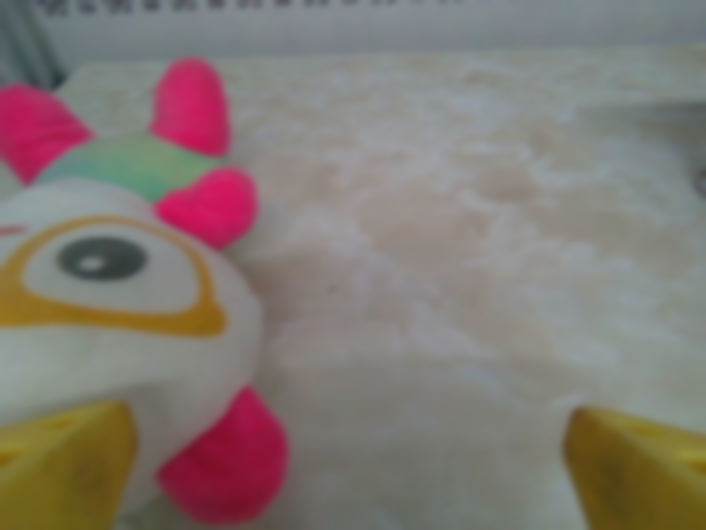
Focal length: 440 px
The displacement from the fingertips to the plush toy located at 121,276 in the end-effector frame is 6.3 centimeters left, 1.8 centimeters up and 3.7 centimeters forward.
